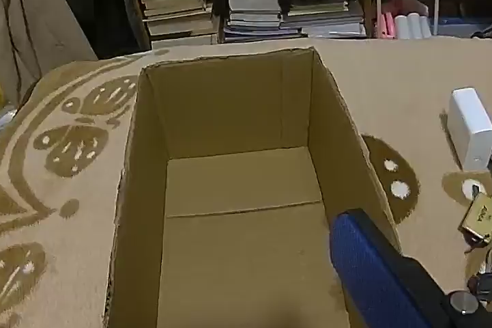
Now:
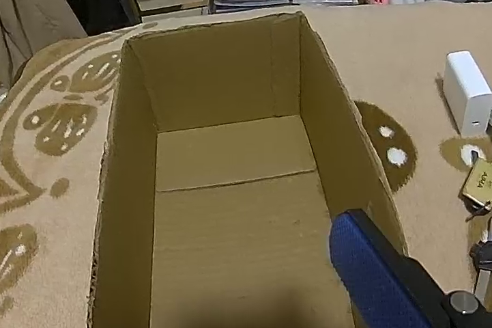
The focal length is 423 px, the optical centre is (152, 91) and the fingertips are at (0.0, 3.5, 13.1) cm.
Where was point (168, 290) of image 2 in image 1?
[174, 313]
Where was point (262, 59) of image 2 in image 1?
[273, 92]
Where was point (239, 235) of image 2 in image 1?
[244, 262]
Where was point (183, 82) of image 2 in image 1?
[195, 112]
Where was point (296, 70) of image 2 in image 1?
[306, 104]
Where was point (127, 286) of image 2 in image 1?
[137, 306]
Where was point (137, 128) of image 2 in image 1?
[150, 154]
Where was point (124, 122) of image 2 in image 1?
[139, 148]
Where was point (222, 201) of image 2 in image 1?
[230, 229]
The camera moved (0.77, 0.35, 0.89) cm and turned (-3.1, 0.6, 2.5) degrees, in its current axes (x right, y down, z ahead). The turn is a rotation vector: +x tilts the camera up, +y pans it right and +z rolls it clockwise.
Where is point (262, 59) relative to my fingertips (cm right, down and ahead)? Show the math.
Same point in image 1: (273, 92)
Lens distortion: small
With the camera's turn undone = (273, 92) rotated by (3.1, -0.6, -2.5) degrees = (268, 64)
Parallax in x = 268 − 262 = 6 px, too small to triangulate
Estimated depth ≈ 33.4 cm
Right of the camera ≈ 8.9 cm
Down from the camera ≈ -2.6 cm
From the fingertips = (right, down, depth) − fingertips = (8.9, -2.6, 33.4) − (0.0, 3.5, 13.1) = (8.9, -6.1, 20.3) cm
Between the fingers? no
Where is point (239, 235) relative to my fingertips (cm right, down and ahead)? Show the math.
Same point in image 1: (244, 262)
Lens distortion: too large to triangulate
Estimated depth ≈ 29.4 cm
Right of the camera ≈ 6.4 cm
Down from the camera ≈ 10.6 cm
From the fingertips = (right, down, depth) − fingertips = (6.4, 10.6, 29.4) − (0.0, 3.5, 13.1) = (6.4, 7.1, 16.3) cm
Between the fingers? no
